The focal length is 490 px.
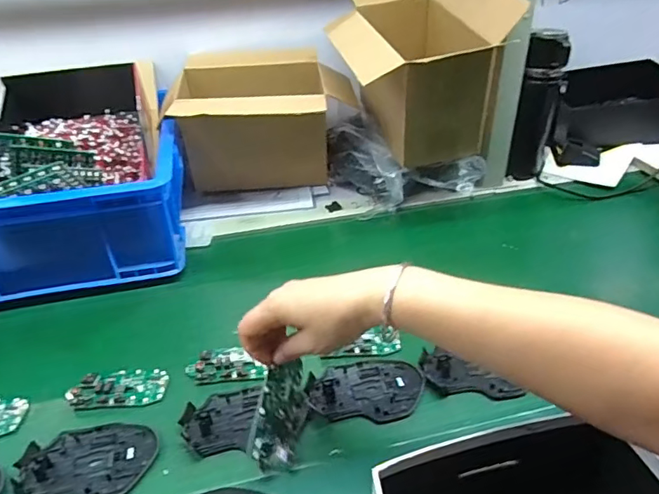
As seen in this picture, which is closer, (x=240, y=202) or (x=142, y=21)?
(x=240, y=202)

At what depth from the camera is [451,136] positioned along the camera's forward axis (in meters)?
0.729

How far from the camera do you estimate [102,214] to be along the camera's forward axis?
58.6cm

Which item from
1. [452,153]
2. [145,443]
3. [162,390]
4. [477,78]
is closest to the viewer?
[145,443]

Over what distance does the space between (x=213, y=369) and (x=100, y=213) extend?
0.238m

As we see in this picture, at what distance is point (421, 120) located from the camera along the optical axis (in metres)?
0.700

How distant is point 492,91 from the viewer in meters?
0.696

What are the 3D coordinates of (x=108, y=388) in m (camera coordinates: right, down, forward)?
(-0.226, 0.145, 0.502)

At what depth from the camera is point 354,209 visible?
30.40 inches

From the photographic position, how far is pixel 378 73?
2.093 feet

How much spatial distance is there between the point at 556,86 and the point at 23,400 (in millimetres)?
831

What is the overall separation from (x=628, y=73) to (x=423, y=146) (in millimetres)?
576

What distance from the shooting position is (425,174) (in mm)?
781

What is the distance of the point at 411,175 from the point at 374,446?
443mm

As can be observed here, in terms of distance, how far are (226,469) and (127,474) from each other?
86mm

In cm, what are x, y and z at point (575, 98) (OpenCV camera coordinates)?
(56.9, -34.3, 112.5)

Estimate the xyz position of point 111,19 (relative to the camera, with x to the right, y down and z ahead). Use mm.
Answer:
(-484, -505, 1075)

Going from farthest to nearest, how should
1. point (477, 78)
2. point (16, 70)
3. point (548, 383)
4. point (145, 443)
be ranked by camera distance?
1. point (16, 70)
2. point (477, 78)
3. point (145, 443)
4. point (548, 383)

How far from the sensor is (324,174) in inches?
32.73

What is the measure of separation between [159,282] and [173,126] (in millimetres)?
243

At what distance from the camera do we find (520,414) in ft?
1.445

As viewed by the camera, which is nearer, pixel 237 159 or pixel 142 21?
pixel 237 159

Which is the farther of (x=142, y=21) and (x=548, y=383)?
(x=142, y=21)
